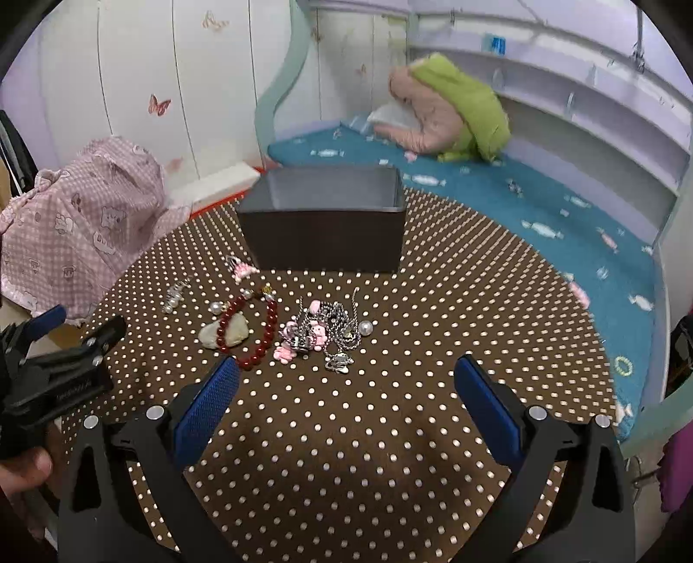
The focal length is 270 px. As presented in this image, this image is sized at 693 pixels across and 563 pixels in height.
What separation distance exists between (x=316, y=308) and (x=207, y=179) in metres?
1.358

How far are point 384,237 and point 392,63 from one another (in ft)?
6.265

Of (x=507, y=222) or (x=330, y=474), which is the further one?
(x=507, y=222)

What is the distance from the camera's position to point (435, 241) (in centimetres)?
27.7

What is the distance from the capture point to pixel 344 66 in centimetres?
125.9

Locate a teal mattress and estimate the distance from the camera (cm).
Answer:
(541, 217), 81.6 cm

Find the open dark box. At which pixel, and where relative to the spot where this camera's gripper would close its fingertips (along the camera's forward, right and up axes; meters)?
(322, 221), offset (0.081, -0.020, 0.085)

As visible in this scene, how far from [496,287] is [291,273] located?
198mm

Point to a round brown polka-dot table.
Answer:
(368, 432)

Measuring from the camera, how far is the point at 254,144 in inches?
51.97

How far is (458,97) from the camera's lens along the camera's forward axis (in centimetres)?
95.5

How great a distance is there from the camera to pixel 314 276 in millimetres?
248

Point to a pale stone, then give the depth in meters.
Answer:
(231, 333), 0.195 meters

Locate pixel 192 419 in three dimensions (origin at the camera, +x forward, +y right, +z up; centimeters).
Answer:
(6.7, -4.9, -4.4)

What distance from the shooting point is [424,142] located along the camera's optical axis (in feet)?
3.661

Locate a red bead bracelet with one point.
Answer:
(253, 331)

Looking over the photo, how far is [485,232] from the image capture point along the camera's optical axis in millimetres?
288

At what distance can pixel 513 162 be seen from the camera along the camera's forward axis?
1.205 meters

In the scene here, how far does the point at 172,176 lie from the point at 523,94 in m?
1.979

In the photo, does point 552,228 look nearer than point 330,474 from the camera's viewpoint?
No

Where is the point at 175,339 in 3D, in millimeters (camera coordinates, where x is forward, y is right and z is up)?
(200, -153, -51)

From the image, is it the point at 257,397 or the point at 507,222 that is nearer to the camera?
the point at 257,397
